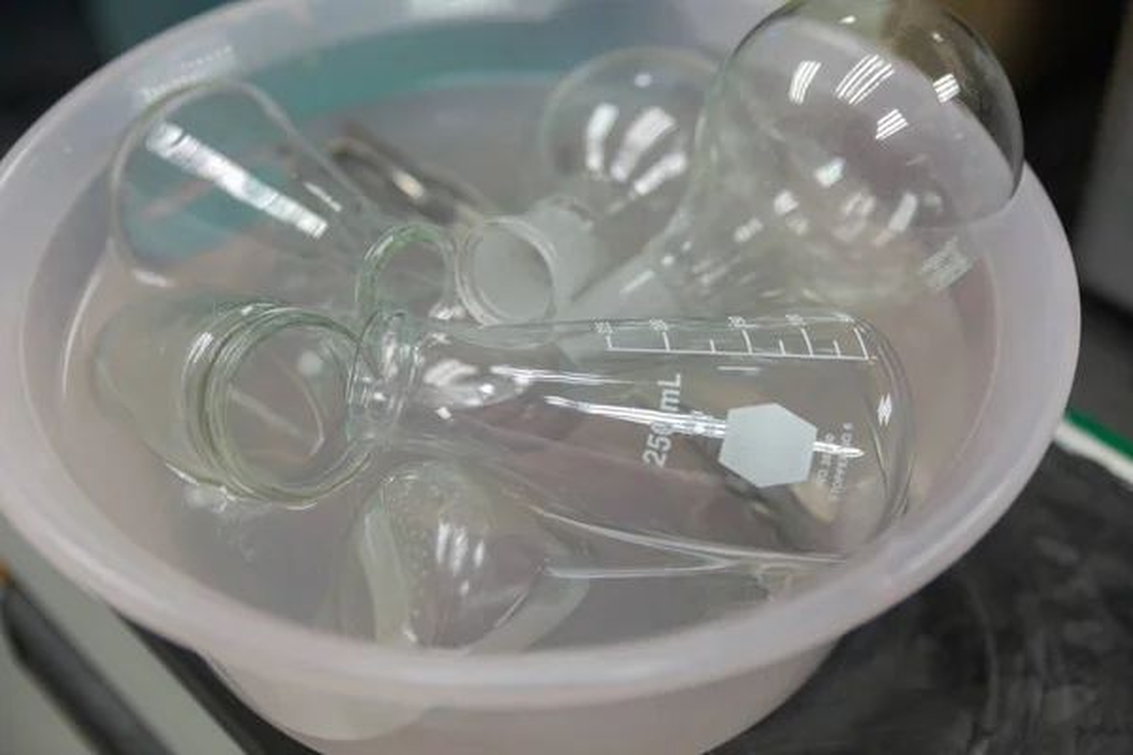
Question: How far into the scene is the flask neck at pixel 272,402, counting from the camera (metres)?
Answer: Roughly 0.476 m from the viewpoint.

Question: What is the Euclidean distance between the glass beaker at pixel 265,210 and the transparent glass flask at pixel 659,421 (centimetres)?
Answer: Estimated: 15.5 cm.

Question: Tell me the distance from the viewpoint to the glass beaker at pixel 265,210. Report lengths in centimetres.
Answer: Close to 52.3 cm.

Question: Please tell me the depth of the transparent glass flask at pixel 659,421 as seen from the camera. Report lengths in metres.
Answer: That's 0.427 m.

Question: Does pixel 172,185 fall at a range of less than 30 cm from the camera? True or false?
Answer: false

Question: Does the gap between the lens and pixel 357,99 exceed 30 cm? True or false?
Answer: true

